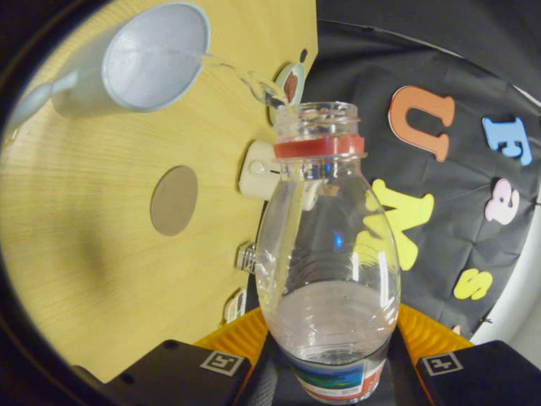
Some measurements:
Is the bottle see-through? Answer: Yes, the bottle is see-through.
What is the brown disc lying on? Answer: The wooden table.
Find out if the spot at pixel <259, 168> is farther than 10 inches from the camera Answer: yes
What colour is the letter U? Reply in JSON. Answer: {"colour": "orange"}
